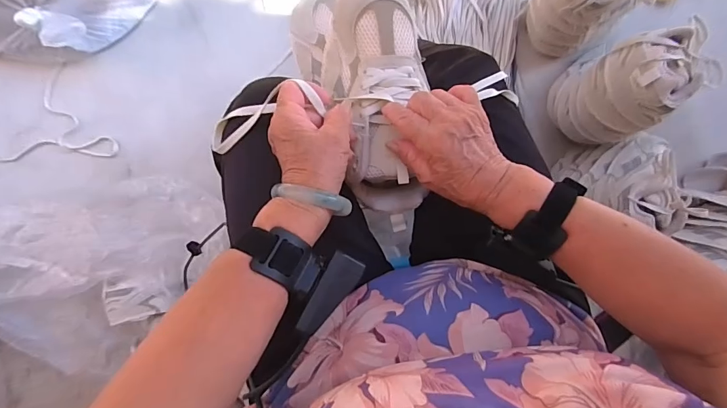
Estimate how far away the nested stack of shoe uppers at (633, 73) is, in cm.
67.3
